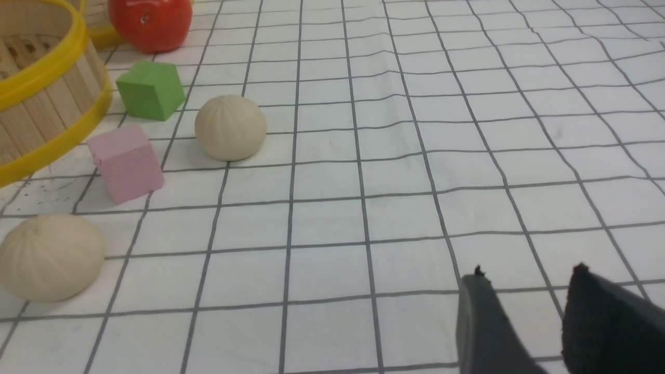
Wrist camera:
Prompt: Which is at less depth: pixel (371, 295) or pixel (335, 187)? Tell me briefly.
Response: That would be pixel (371, 295).

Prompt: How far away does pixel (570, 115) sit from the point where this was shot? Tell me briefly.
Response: Roughly 0.37 m from the viewpoint.

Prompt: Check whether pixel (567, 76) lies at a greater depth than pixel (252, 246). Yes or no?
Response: Yes.

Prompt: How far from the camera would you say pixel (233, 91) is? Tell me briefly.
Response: Close to 0.42 m.

